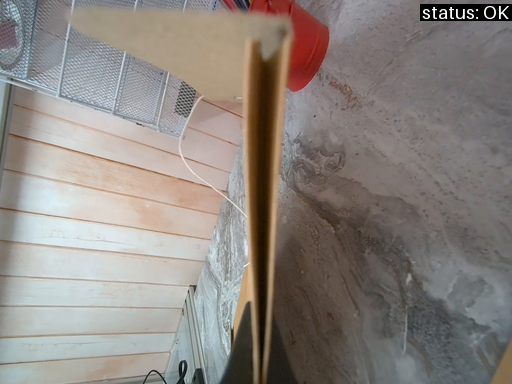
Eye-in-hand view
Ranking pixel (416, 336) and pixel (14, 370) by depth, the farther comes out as pixel (14, 370).
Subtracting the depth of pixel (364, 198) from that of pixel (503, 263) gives -82 mm.
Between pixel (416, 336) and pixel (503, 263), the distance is 65 mm.
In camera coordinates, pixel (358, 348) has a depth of 176 mm.
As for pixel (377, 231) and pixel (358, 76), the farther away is pixel (358, 76).
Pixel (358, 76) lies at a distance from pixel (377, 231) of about 155 mm.
